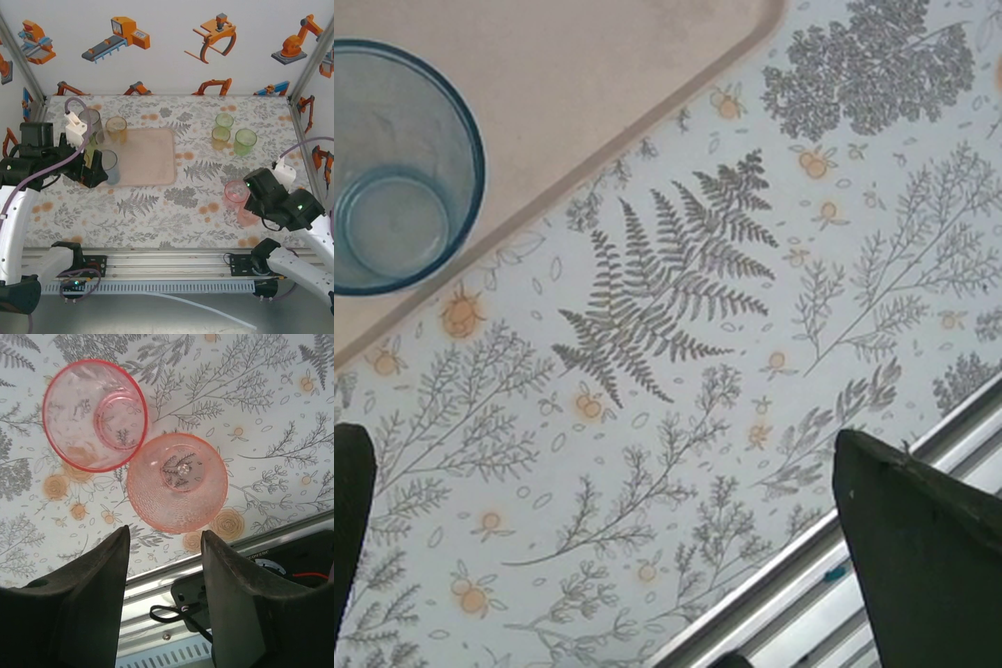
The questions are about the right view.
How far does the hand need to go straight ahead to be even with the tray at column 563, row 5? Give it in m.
I'd say 0.307 m.

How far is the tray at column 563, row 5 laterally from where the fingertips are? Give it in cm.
Just about 2.1 cm to the left.

